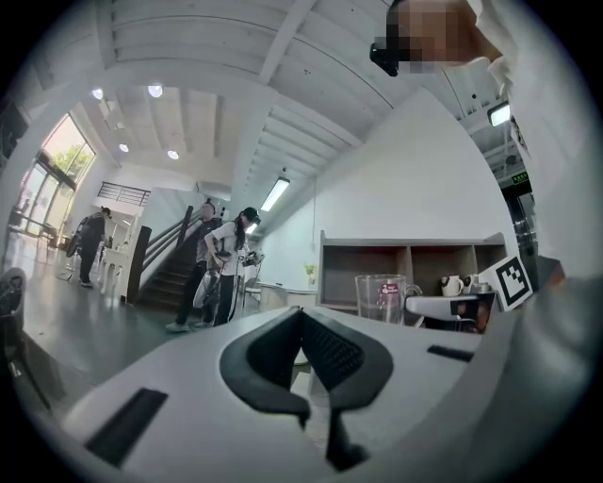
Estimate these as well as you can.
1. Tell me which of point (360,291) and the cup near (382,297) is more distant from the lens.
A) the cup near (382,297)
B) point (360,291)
B) point (360,291)
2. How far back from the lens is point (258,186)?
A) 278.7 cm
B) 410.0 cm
A) 278.7 cm
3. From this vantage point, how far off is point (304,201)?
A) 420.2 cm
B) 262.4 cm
B) 262.4 cm
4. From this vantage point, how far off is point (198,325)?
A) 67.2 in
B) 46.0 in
A) 67.2 in
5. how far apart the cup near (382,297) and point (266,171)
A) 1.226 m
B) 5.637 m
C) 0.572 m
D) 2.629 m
D) 2.629 m
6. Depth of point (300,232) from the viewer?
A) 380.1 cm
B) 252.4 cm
B) 252.4 cm
